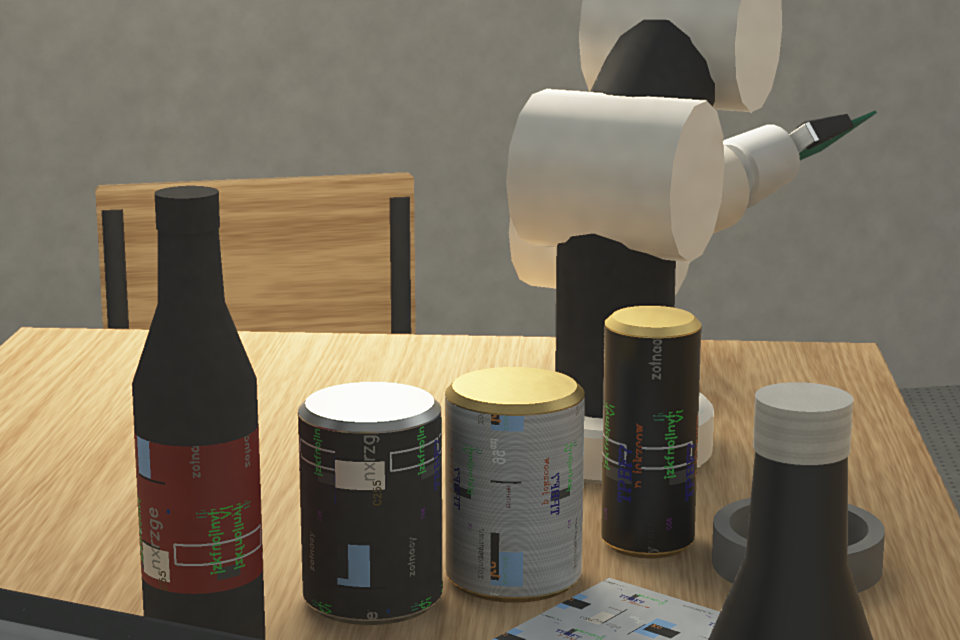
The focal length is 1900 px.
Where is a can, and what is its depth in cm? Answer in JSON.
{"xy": [514, 483], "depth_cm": 98.0}
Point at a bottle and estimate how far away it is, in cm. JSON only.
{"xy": [197, 435], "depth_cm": 89.4}
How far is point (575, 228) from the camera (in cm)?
116.1
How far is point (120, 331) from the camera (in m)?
1.511
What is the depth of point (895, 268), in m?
4.367
